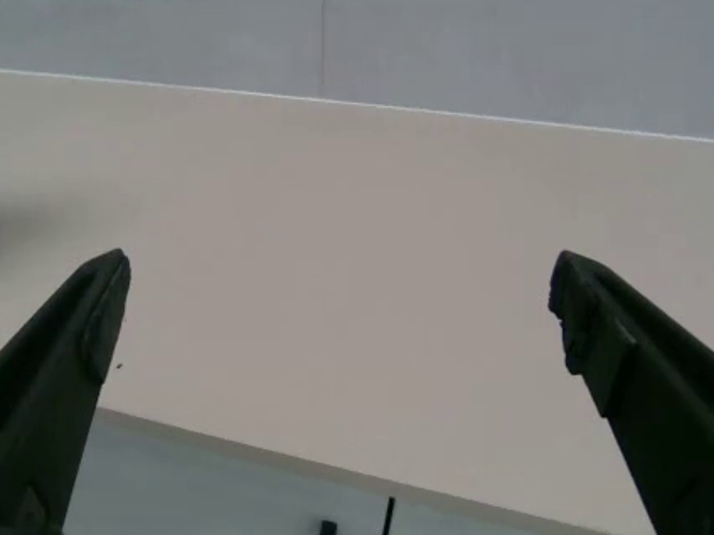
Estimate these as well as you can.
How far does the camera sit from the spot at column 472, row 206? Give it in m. 0.496
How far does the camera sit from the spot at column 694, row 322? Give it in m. 0.394
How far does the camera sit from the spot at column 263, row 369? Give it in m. 0.353
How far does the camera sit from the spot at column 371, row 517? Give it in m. 0.343
